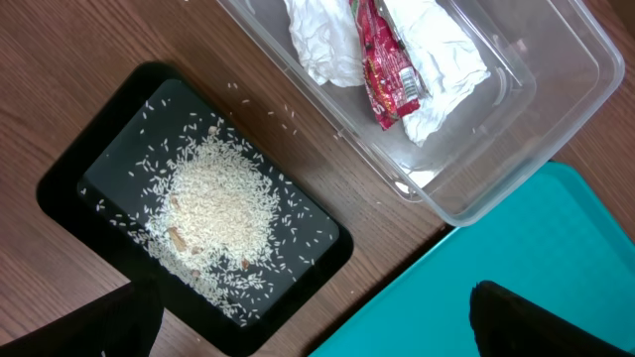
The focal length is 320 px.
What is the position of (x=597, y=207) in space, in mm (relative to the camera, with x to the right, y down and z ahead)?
(324, 33, 370)

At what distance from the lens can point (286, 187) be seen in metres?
0.352

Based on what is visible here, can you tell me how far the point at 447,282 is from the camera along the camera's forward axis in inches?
15.07

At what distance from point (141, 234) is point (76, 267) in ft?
0.276

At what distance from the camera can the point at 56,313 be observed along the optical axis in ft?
1.191

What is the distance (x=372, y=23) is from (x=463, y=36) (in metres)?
0.098

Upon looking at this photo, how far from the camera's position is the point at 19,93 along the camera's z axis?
1.070 ft

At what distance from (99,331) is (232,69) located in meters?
0.307

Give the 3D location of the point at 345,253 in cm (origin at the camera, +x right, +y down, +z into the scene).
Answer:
(3.0, 8.3, 36.2)

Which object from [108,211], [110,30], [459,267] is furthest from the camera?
[459,267]

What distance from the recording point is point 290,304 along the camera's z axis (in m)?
0.368

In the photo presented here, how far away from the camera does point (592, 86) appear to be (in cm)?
26.1

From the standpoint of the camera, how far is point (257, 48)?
1.091 feet

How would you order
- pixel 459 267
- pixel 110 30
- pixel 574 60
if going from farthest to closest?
pixel 459 267
pixel 110 30
pixel 574 60

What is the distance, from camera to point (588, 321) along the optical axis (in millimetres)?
401

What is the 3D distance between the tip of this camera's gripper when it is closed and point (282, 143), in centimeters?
26.6

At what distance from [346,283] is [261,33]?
0.288 meters

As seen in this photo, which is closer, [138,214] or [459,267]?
[138,214]

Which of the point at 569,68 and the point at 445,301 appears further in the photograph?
the point at 445,301

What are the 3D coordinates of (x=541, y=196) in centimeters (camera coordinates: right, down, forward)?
(26.0, 2.0, 37.3)

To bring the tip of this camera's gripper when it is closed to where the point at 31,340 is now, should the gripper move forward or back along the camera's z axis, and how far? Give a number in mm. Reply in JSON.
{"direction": "back", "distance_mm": 38}

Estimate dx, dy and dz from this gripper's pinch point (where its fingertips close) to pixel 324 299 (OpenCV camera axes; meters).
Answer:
(0.008, 0.108, 0.284)

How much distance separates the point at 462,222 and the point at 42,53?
0.432m

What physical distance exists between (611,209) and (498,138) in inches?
6.98

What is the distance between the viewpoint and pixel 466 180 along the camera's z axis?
0.356 meters

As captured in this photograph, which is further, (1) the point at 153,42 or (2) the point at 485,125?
(2) the point at 485,125

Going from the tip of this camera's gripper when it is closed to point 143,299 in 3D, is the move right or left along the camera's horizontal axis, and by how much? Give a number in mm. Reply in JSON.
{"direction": "left", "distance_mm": 46}
